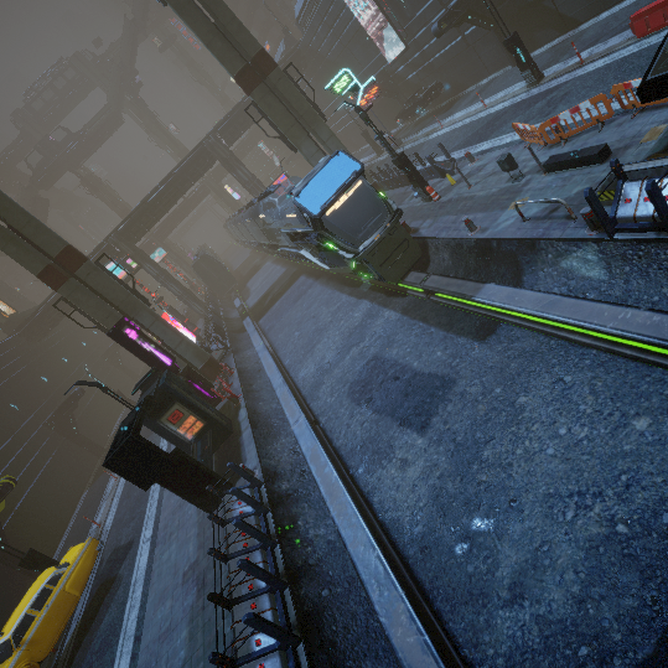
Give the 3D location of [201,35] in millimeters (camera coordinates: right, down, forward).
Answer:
(-6542, -14752, 18705)

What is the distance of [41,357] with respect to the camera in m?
37.3

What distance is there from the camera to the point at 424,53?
2773 centimetres

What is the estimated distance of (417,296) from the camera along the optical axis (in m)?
15.1

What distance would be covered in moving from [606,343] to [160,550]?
14582 mm

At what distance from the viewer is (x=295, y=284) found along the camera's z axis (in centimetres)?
2957

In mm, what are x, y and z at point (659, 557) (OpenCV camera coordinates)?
(4436, 3021, 5637)

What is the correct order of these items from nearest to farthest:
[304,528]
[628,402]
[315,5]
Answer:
[628,402]
[304,528]
[315,5]

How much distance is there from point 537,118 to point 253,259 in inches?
1774

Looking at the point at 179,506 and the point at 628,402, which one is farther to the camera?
the point at 179,506

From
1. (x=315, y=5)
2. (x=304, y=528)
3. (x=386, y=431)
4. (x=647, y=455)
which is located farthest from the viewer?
(x=315, y=5)

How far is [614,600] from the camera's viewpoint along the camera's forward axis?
5.69 metres

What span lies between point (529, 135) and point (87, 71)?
3609 inches

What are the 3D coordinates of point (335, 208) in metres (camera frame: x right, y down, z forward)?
(0.04, -4.45, 13.80)

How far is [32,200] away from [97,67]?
3295 cm

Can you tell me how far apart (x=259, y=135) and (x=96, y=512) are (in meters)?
62.7

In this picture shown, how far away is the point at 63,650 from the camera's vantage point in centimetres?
1404

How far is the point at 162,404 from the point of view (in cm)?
1508

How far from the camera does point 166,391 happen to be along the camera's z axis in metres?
15.0

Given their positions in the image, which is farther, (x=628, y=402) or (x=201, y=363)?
(x=201, y=363)

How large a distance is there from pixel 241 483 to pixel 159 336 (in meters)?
11.7

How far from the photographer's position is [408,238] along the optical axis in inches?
582

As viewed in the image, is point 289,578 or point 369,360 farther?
point 369,360
